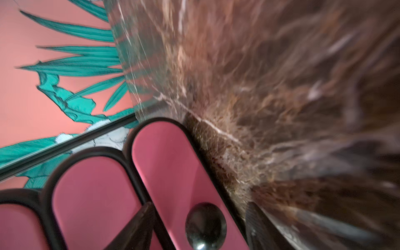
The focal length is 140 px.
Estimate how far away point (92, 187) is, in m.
0.108
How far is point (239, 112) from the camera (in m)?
0.074
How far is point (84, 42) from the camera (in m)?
0.300
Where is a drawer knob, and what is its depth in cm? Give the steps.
Location: (205, 225)
Opposite edges: (185, 226), (226, 226)
Size in pixels = 226 - 185 = 41 px
Actual size ≈ 3.0 cm
Distance from the camera = focal length × actual size / size in pixels = 140 × 3.0 / 41 = 10.2 cm
